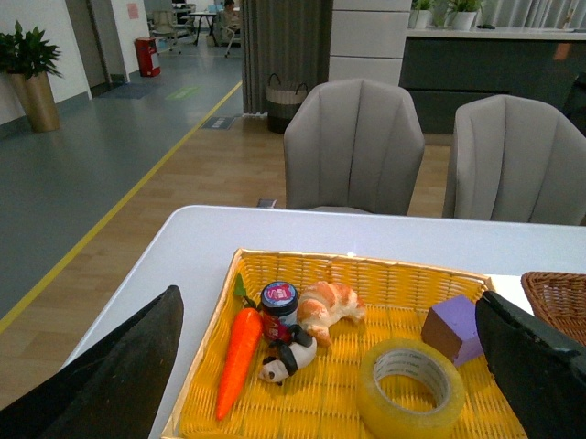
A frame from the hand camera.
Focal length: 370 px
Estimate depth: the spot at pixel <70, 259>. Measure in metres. 1.790
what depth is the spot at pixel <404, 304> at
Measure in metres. 0.557
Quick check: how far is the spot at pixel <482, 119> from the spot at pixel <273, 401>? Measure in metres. 0.925
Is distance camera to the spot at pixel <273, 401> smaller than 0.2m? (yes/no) no
